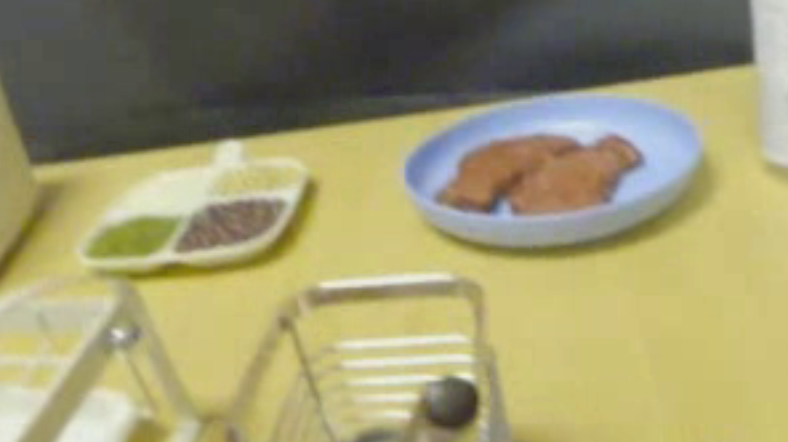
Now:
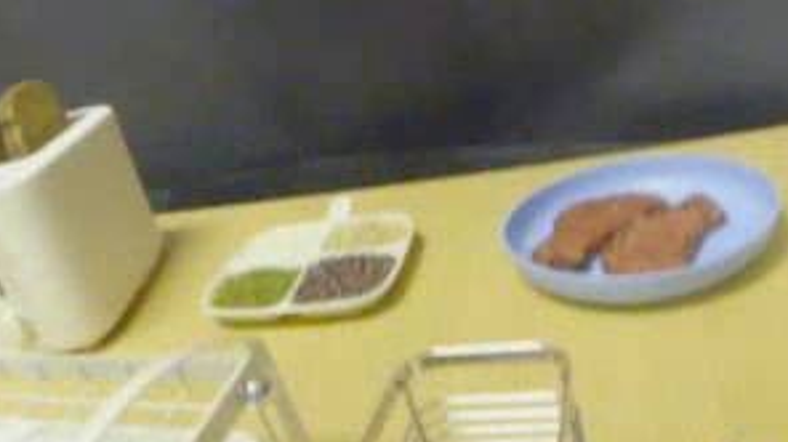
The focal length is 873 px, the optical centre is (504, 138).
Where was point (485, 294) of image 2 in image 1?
[383, 237]
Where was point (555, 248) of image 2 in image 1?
[459, 190]
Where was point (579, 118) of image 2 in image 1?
[483, 64]
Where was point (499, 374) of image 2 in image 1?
[397, 313]
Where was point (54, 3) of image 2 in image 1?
out of view
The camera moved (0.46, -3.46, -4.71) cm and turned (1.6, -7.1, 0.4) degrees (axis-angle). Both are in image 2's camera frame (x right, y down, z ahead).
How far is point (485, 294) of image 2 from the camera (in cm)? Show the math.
In image 1: (383, 237)
Lens distortion: too large to triangulate
Estimated depth ≈ 63.0 cm
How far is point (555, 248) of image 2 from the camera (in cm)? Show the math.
In image 1: (459, 190)
Lens distortion: too large to triangulate
Estimated depth ≈ 63.1 cm
